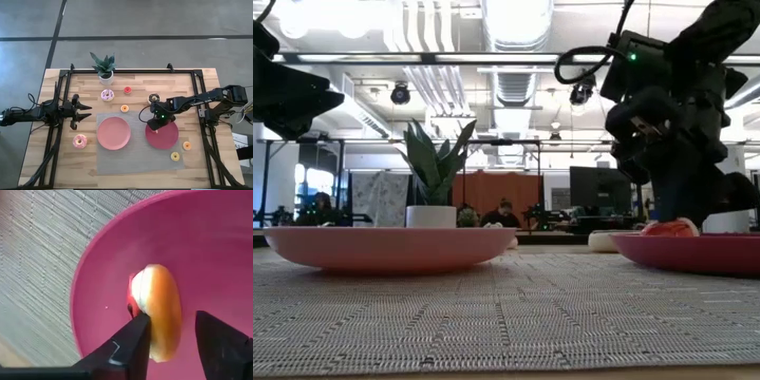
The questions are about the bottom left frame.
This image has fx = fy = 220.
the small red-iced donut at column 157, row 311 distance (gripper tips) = 1.9 centimetres
